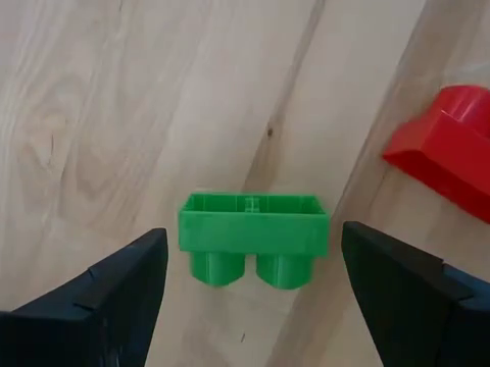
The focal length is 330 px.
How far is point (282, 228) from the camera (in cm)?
12.5
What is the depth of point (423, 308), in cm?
6.6
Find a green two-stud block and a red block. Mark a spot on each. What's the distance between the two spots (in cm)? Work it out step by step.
Green two-stud block: pixel (254, 226), depth ≈ 12.6 cm
Red block: pixel (468, 153), depth ≈ 12.2 cm
Difference in the image plane ≈ 8.4 cm
Depth difference = 12.6 - 12.2 = 0.4 cm
Total distance = sqrt(difference in the image plane^2 + depth difference^2) = sqrt(8.4^2 + 0.4^2) = 8.4 cm
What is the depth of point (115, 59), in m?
0.16
